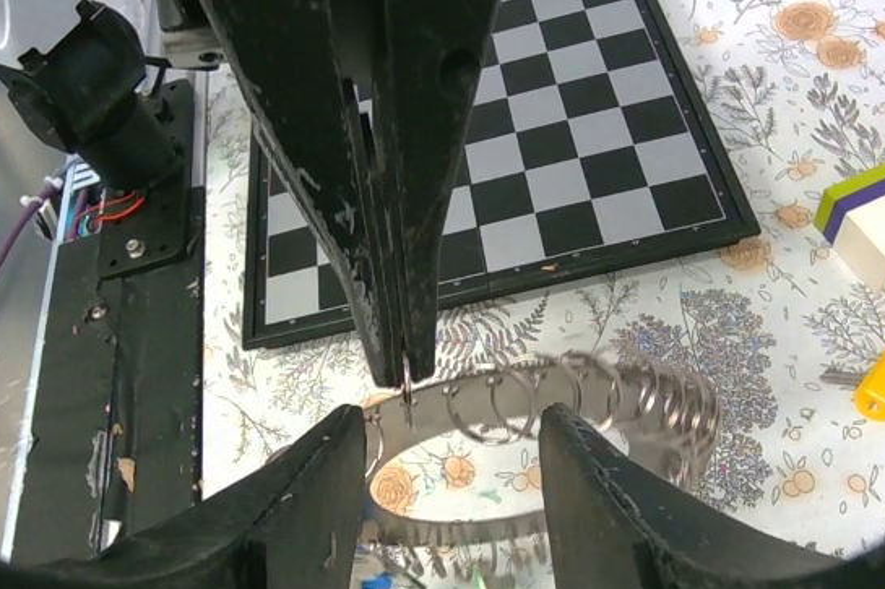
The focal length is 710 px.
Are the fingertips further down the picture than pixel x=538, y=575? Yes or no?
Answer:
No.
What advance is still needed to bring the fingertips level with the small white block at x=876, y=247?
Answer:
18.8 centimeters.
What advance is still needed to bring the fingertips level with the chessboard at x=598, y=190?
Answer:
26.6 centimeters.
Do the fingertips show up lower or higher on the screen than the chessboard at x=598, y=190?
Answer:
Lower.
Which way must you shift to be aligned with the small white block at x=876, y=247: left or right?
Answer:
Right.
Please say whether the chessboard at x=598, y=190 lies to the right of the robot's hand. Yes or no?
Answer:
Yes.
